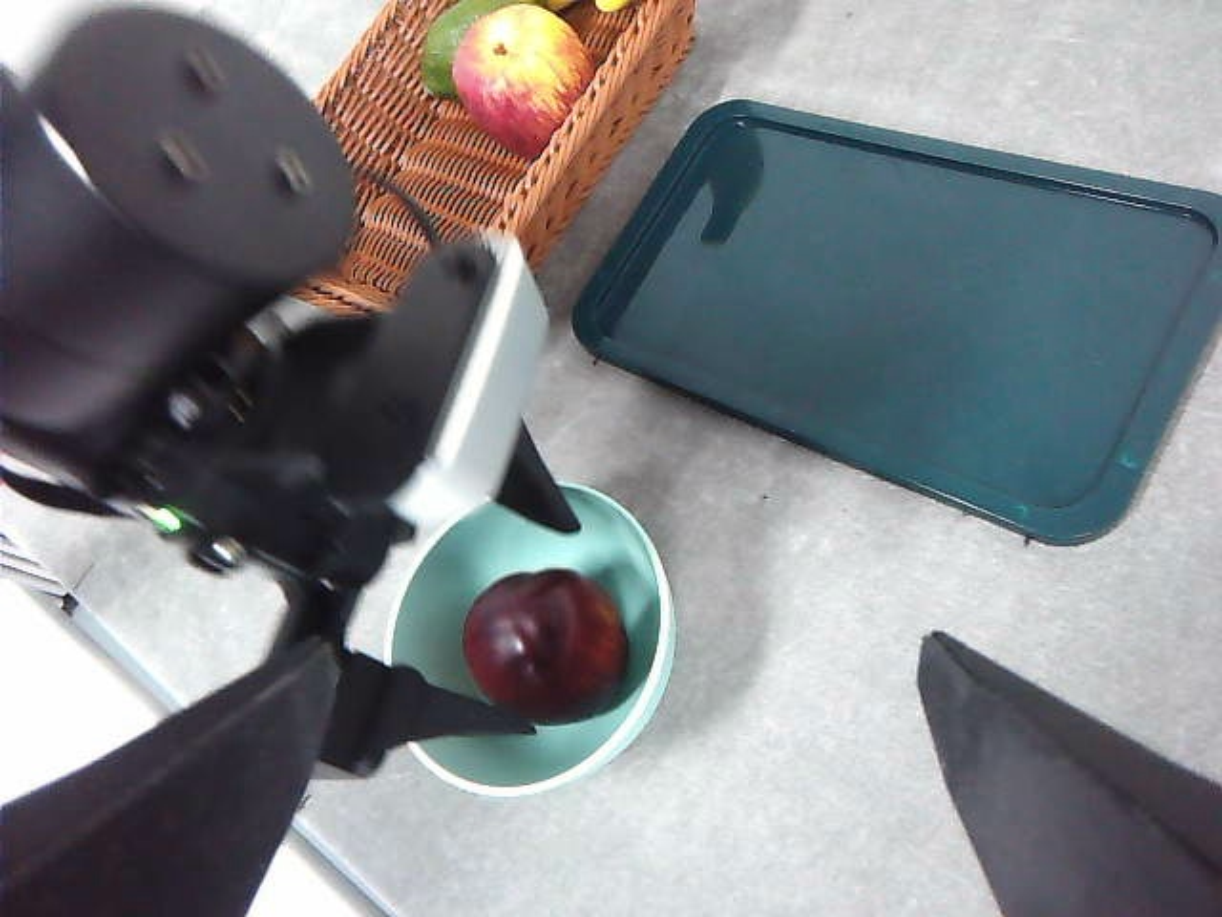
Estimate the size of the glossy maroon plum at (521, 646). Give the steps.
True span ≈ 6.3 cm
Opposite edges: (464, 646), (627, 646)
Apparent span = 627 − 464 = 163 px
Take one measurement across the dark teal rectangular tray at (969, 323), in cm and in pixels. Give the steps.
True span ≈ 26.7 cm
Opposite edges: (658, 179), (1182, 390)
Apparent span = √((1182 − 658)² + (390 − 179)²) = 565 px
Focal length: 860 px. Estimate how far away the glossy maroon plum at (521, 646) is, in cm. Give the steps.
Distance from the camera = focal length × true span ÷ apparent span = 860 × 6.3 ÷ 163 = 33.2 cm
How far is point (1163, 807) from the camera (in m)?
0.077
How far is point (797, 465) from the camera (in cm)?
37.4
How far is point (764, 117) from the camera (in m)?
0.454
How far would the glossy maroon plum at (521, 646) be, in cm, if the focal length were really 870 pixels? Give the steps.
Distance from the camera = focal length × true span ÷ apparent span = 870 × 6.3 ÷ 163 = 33.6 cm
